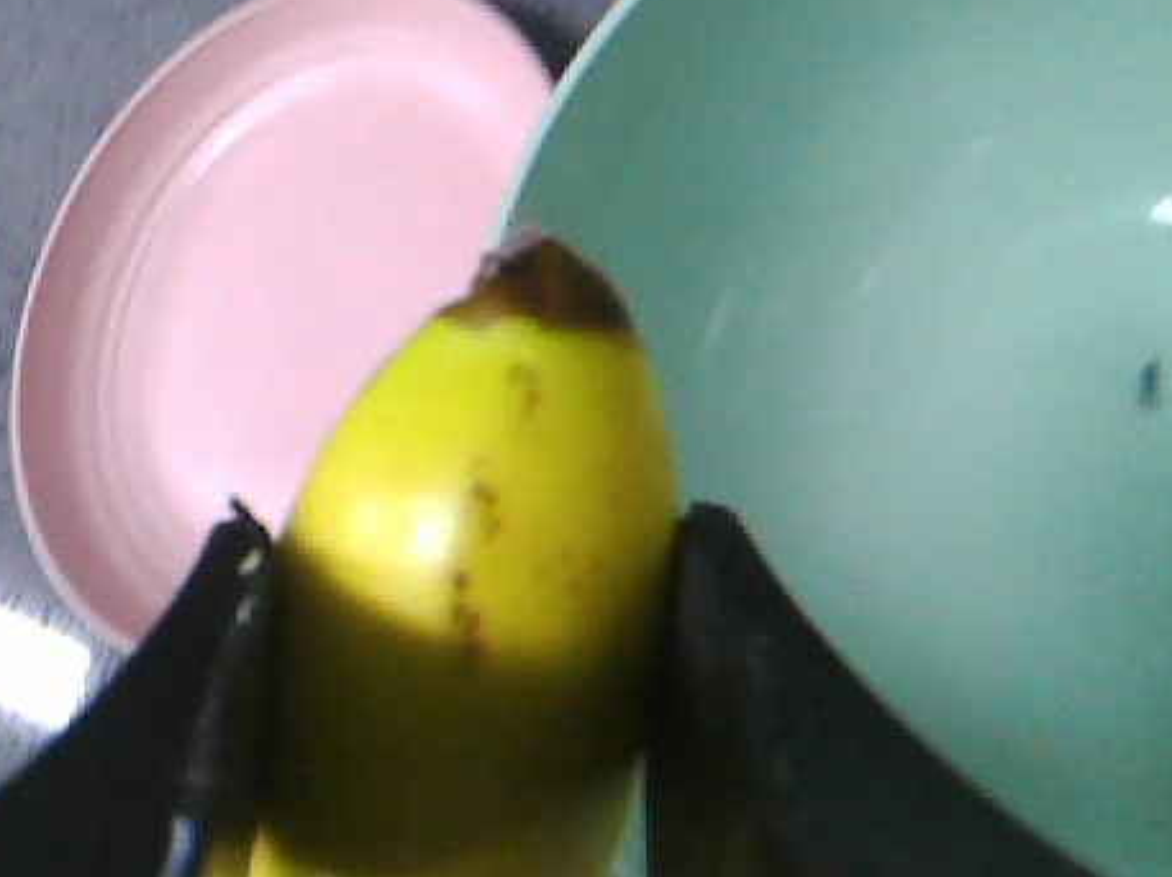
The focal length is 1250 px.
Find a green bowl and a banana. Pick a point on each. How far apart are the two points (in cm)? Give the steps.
Green bowl: pixel (893, 144), depth ≈ 25.9 cm
Banana: pixel (473, 555), depth ≈ 9.8 cm
Offset across the image ≈ 10.4 cm
Depth offset = 25.9 - 9.8 = 16.1 cm
Total distance = sqrt(offset across the image^2 + depth offset^2) = sqrt(10.4^2 + 16.1^2) = 19.2 cm
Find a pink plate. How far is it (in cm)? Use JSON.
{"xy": [296, 191], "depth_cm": 38.7}
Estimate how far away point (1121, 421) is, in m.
0.242
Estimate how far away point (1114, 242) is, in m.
0.251
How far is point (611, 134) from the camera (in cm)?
24.1
